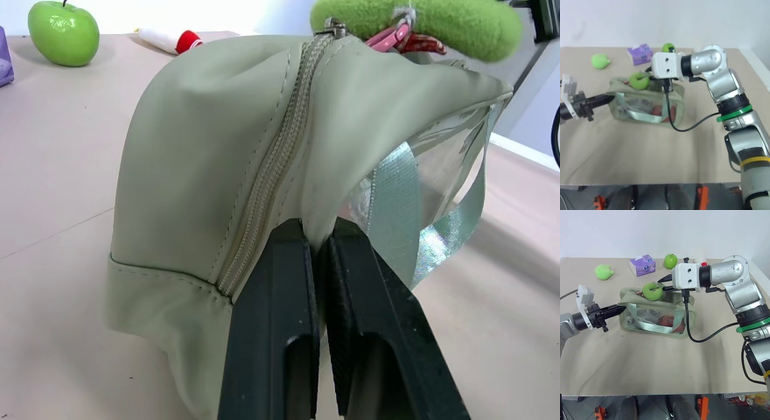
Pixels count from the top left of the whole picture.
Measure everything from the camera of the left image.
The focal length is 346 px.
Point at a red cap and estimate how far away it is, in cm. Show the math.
Position in the image: (186, 40)
Edges: (177, 45), (197, 35)
Span in the image = √((197 - 177)² + (45 - 35)²) = 22 px
Physical span ≈ 3.9 cm
Distance from the camera = focal length · physical span / span in the image = 346 · 3.9 / 22 = 61.3 cm
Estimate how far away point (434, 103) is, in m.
0.11
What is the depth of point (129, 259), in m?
0.13
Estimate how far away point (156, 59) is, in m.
0.54
